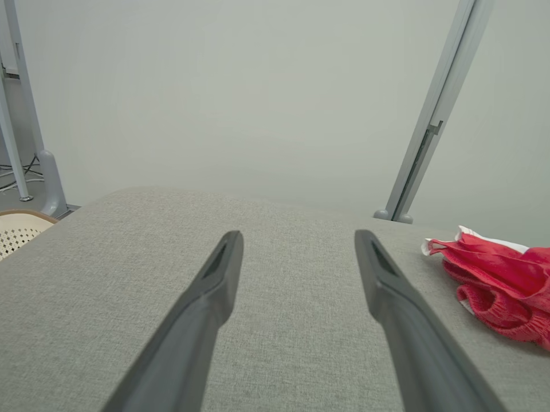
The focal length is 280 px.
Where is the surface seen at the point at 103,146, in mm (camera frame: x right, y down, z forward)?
(-467, -164, 821)

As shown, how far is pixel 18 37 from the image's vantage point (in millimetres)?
715

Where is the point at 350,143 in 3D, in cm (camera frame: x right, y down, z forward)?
(19.5, -16.0, 71.2)

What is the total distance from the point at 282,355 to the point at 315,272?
0.105 metres

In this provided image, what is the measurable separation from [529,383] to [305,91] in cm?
65.0

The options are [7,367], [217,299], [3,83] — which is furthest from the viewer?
[3,83]

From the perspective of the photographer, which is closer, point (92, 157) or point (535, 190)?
point (535, 190)

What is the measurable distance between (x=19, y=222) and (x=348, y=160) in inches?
33.86

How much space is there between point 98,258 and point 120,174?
24.83 inches

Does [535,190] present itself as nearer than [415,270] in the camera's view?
No

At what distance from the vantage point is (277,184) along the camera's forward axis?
796mm

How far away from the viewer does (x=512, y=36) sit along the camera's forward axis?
54.9 cm

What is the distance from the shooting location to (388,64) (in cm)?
62.0

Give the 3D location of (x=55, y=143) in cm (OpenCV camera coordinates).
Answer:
(-60.9, -17.5, 84.0)

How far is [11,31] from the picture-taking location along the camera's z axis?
0.705 meters

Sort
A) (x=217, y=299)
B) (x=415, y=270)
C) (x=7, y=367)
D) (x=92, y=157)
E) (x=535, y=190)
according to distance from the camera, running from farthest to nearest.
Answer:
(x=92, y=157)
(x=535, y=190)
(x=415, y=270)
(x=7, y=367)
(x=217, y=299)

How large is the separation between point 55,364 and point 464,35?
0.831 m

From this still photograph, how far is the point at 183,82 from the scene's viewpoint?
711 mm

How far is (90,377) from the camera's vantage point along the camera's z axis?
19.4 centimetres

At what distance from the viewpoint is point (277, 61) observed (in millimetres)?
656

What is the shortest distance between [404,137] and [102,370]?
719 millimetres

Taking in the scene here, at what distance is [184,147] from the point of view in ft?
2.584

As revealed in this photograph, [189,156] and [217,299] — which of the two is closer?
[217,299]
